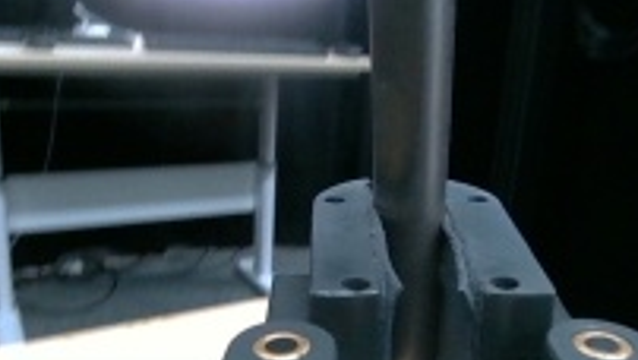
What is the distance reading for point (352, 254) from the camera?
85mm

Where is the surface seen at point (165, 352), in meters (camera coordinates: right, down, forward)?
(-0.114, 0.128, 0.508)

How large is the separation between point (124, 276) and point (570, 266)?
126.6 cm

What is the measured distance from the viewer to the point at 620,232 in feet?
4.577

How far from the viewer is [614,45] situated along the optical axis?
4.608ft

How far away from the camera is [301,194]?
238.4 cm

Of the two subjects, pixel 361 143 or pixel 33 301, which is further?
pixel 361 143

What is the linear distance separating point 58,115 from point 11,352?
1.532 m

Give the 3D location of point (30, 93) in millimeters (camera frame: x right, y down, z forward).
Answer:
(-774, -232, 1859)

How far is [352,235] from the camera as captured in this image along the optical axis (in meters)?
0.090

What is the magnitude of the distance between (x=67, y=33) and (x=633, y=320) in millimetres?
1403

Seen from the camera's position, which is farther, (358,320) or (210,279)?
(210,279)

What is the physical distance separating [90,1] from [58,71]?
52.5 cm

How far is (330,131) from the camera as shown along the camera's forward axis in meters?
2.373

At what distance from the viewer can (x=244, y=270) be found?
6.898 ft

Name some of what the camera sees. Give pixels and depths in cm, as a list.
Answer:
- slim dark utensil [409,14]: 8.2 cm

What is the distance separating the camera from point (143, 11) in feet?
6.172

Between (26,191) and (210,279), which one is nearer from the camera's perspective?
(26,191)
